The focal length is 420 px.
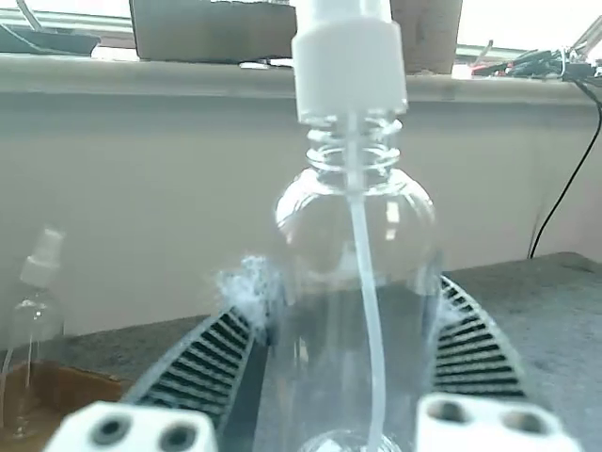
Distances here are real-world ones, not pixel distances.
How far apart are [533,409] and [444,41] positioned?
57.4 centimetres

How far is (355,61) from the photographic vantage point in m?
0.10

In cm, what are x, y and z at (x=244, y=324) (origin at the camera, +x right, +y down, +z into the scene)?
(-1.5, 2.6, 11.0)

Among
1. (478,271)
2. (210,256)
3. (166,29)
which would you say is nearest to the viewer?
(166,29)

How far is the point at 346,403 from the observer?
0.11m

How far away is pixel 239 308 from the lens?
0.370 feet

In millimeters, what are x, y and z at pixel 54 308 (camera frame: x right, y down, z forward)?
(-252, 85, 435)

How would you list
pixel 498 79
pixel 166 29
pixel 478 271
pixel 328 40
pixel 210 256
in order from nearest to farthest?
pixel 328 40 → pixel 166 29 → pixel 210 256 → pixel 498 79 → pixel 478 271

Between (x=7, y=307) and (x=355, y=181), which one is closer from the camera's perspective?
(x=355, y=181)

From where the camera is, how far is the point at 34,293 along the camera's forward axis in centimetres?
42.5

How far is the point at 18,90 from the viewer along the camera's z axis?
0.36m

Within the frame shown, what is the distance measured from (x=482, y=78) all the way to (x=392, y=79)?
504 millimetres

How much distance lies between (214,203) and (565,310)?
43.3cm

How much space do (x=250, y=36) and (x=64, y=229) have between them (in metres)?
0.26

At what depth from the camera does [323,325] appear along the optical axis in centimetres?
10.7

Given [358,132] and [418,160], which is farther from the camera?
[418,160]

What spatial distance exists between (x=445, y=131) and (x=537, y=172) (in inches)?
7.42

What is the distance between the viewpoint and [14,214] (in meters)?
0.40

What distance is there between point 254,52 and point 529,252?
527 millimetres

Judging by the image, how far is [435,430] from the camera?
72 millimetres

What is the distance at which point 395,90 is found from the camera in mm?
101

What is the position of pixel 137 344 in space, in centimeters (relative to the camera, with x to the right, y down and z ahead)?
(-16.6, 12.0, 43.1)

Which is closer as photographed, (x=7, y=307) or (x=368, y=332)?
(x=368, y=332)
